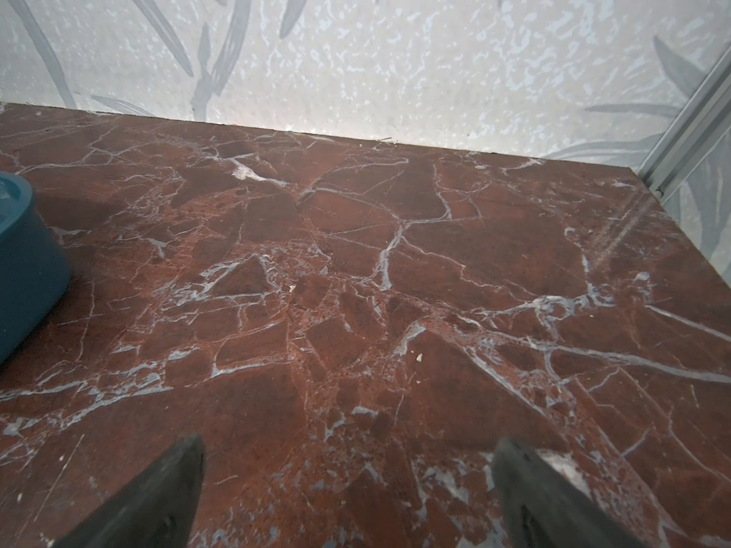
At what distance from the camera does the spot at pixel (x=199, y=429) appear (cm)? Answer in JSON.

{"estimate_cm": 16.2}

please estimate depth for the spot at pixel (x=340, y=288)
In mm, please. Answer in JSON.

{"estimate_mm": 235}

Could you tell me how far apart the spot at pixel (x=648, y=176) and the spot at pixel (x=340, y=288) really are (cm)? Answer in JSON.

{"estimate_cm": 43.1}

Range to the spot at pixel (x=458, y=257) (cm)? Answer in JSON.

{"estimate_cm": 26.8}

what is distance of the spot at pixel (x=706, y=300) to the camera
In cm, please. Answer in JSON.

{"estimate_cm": 25.8}

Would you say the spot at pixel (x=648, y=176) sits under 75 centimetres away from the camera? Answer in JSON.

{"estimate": true}

